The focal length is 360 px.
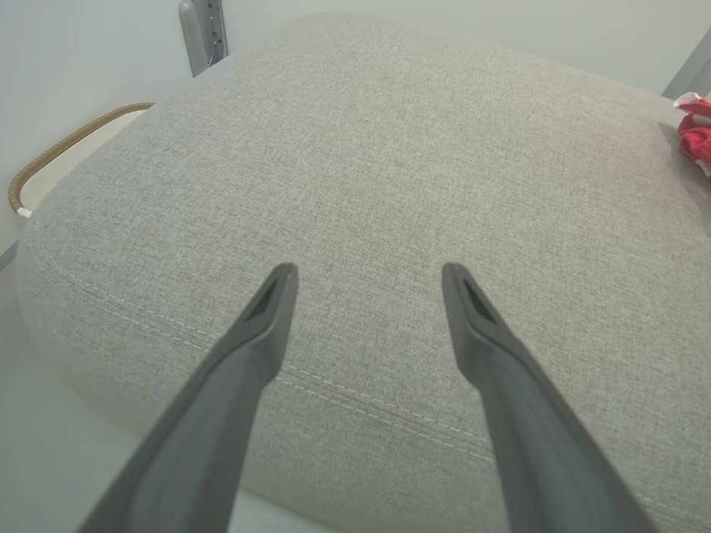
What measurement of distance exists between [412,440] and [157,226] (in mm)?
186

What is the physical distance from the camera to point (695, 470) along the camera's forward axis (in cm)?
17.1

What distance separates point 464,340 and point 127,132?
0.301m

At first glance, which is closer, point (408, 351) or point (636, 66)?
point (408, 351)

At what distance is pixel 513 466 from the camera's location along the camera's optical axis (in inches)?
2.45

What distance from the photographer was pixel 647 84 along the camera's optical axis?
2.135 feet

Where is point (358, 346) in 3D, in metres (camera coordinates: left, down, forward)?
(-0.002, 0.041, 0.190)

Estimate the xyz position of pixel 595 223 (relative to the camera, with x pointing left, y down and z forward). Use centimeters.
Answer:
(-16.1, -2.9, 23.7)

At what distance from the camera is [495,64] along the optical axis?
37.3 centimetres

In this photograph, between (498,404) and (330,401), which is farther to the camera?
(330,401)

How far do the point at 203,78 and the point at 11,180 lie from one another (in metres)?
0.344

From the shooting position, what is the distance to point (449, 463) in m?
0.184

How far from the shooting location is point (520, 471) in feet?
0.197

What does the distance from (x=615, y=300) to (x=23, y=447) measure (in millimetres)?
630

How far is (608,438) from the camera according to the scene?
0.176 metres

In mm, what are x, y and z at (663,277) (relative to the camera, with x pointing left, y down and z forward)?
(-191, 7, 217)

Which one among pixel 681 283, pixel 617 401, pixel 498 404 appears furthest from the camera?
pixel 681 283

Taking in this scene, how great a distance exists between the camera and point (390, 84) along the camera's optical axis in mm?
318

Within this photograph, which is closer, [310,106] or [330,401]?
[330,401]

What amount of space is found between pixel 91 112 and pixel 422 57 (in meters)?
0.522

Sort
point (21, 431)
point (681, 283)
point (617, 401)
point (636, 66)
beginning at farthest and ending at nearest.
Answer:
point (636, 66)
point (21, 431)
point (681, 283)
point (617, 401)

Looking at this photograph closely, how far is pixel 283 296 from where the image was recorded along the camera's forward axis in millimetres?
92

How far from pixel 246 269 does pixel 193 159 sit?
3.80 inches
